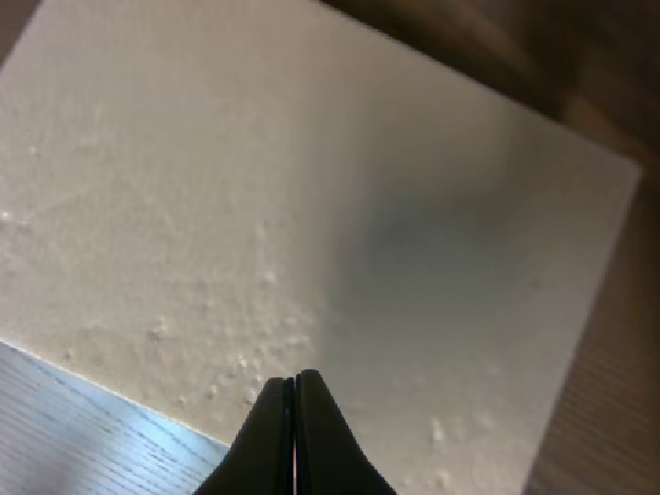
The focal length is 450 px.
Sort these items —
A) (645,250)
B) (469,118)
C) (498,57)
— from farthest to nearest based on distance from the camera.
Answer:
(645,250) → (498,57) → (469,118)

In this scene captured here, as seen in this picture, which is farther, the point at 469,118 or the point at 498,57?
the point at 498,57

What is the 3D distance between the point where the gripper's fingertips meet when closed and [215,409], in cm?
4.8

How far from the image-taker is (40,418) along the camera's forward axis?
25.9cm

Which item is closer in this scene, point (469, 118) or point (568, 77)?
point (469, 118)

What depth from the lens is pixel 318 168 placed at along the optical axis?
0.481 feet

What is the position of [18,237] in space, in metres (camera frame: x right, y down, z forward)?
(-0.093, -0.003, 0.125)

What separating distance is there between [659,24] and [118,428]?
1.250ft

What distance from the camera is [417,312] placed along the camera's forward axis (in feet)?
0.495

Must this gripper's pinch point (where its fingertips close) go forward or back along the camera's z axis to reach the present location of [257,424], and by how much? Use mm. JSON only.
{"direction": "back", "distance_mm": 26}

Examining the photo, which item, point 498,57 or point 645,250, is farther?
point 645,250

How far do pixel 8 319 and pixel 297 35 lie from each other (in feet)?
0.406

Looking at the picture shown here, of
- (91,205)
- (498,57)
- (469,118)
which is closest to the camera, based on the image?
(91,205)

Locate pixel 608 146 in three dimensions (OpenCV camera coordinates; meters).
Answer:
(0.153, -0.056, 0.258)

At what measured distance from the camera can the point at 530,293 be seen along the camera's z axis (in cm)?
15.7

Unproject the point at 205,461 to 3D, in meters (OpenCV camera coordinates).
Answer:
(-0.077, 0.132, 0.269)

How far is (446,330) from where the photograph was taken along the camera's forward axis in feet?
0.500

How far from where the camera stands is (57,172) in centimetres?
13.0

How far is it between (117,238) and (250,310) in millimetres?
47

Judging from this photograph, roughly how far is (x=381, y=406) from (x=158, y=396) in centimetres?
7.0

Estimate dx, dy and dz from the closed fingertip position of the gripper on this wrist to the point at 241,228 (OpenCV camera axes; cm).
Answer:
(-2.0, -4.0, 4.5)

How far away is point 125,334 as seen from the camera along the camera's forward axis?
5.04 inches

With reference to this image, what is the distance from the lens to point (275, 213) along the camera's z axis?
0.142 metres

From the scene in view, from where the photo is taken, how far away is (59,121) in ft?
0.430

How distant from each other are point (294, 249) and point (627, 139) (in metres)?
0.218

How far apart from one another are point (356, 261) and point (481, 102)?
68 millimetres

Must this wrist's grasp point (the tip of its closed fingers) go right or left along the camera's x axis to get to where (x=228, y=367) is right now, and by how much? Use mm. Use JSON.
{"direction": "left", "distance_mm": 23}
